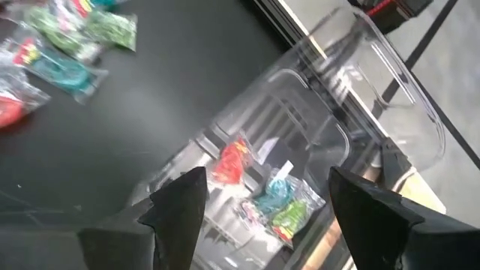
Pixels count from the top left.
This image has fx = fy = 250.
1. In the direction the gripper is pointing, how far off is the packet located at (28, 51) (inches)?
4.5 in
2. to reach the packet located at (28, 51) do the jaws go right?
no
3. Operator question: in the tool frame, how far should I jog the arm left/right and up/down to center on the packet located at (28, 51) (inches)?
left 7.4 in, up 2.0 in
